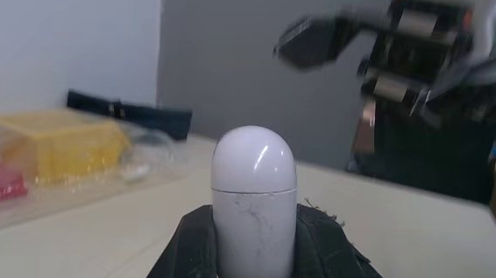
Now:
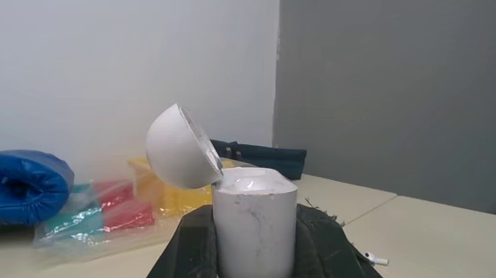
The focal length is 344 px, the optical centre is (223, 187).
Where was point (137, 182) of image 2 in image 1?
[0, 146]
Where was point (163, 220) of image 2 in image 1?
[39, 192]
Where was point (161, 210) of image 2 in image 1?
[36, 180]
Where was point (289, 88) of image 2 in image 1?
[173, 43]
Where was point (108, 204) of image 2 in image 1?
out of view
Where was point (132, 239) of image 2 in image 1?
[1, 217]
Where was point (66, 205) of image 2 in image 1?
out of view
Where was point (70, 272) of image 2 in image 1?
out of view
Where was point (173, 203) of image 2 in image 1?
[50, 171]
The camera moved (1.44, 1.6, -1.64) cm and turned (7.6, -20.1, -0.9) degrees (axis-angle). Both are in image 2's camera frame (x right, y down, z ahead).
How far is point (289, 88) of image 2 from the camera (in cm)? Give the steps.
In image 1: (173, 43)
Lens distortion: small
With the camera's turn undone = (173, 43) rotated by (-7.6, 20.1, 0.9) degrees = (297, 93)
Parallax in x = 297 - 289 = 8 px, too small to triangulate
Depth by eye ≈ 91.9 cm
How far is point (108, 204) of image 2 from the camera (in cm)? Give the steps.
In image 1: out of view, so can't triangulate
Depth by eye ≈ 50.8 cm
